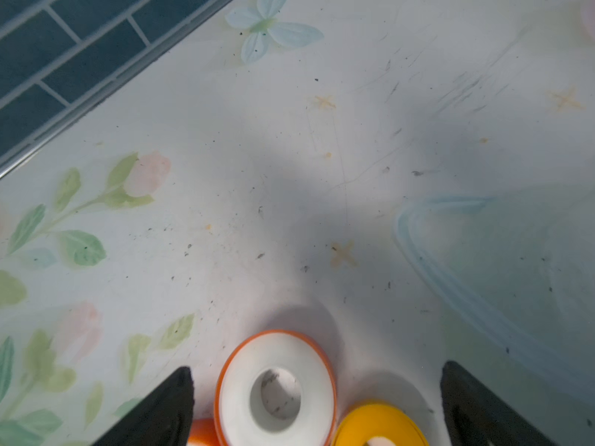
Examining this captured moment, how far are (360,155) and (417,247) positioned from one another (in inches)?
3.40

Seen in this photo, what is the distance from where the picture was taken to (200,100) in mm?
272

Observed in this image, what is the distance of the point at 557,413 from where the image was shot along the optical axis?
0.447 ft

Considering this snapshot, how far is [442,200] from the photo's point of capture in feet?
0.627

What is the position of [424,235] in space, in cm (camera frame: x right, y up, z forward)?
(9.6, -0.9, 18.4)

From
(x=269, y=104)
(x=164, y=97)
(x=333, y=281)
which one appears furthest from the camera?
(x=164, y=97)

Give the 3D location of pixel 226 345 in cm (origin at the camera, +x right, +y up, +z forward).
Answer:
(-5.1, -8.4, 18.3)

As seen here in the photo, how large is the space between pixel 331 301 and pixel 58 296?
0.228m

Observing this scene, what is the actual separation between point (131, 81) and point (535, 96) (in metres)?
0.407

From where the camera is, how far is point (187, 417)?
90 millimetres

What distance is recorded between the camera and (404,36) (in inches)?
10.02

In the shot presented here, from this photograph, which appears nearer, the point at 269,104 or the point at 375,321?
the point at 375,321

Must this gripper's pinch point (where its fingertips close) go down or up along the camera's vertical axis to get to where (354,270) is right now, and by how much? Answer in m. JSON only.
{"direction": "up", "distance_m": 0.021}

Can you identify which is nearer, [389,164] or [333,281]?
[333,281]

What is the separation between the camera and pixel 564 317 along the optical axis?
0.151 meters

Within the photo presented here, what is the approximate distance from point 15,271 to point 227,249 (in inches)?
7.70

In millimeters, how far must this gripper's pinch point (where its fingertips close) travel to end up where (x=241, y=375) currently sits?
82

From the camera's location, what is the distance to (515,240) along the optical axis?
6.77 inches

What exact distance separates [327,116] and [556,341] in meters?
0.229

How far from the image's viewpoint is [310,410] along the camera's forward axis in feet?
0.476

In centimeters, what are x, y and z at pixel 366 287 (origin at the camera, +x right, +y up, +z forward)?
(5.1, -4.4, 17.9)

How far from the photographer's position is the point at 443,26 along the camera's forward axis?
25.1 centimetres

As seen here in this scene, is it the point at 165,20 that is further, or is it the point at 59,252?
the point at 165,20

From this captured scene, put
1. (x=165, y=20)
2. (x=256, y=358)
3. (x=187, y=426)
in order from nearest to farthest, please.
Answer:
(x=187, y=426), (x=256, y=358), (x=165, y=20)

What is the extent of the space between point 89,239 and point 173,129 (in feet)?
0.402

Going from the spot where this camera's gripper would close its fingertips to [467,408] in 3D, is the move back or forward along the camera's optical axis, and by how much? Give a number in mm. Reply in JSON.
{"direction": "back", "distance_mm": 21}

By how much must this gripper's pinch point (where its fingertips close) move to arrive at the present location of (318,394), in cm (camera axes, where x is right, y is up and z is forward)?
(0.8, -4.2, 5.4)
